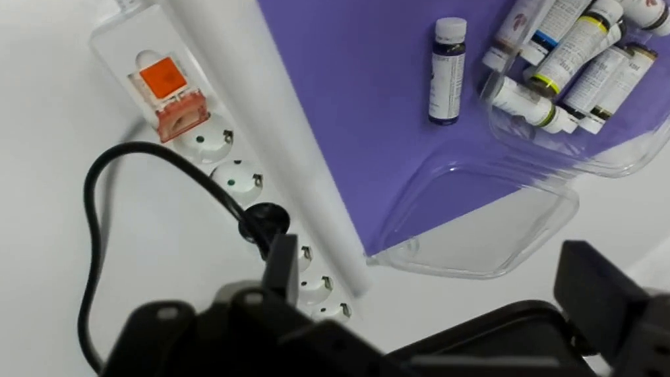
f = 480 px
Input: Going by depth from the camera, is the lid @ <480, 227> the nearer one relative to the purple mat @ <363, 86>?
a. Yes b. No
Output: b.
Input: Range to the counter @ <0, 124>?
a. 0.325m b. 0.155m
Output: a.
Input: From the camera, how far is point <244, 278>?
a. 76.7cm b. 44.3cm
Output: b.
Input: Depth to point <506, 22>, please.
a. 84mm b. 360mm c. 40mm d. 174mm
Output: b.
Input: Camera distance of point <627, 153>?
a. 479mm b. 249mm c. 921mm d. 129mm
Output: a.
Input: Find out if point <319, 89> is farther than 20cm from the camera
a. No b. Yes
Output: b.
